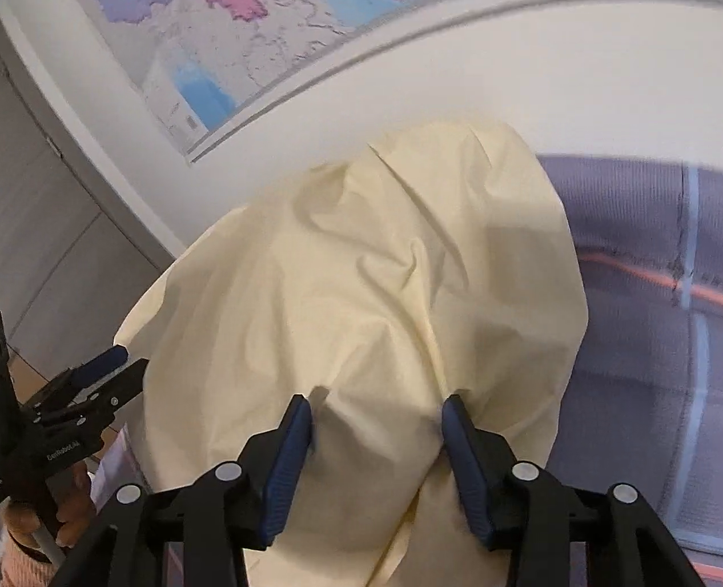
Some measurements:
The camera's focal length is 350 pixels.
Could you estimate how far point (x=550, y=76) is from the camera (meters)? About 0.124 m.
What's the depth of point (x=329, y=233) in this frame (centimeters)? About 14.9 cm.
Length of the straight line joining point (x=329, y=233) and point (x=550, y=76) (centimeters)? About 13.0 cm.
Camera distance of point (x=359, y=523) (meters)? About 0.093 m.
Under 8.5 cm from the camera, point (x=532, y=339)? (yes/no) No.
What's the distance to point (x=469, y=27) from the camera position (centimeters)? About 13.1 cm.
